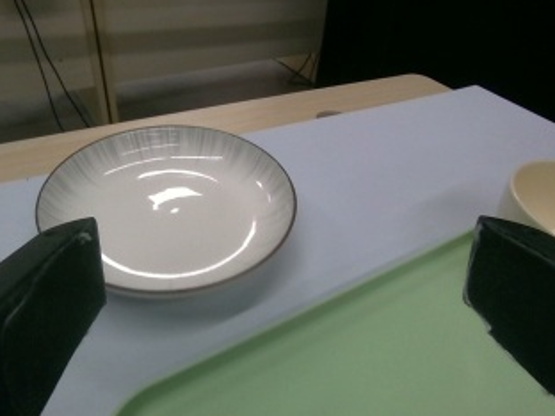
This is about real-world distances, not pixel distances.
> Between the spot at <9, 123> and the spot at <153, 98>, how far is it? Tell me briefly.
Roughly 61.7 cm in a straight line.
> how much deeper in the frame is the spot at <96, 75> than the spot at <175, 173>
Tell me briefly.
105.0 cm behind.
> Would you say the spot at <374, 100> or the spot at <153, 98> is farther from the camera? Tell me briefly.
The spot at <153, 98>, it's more distant.
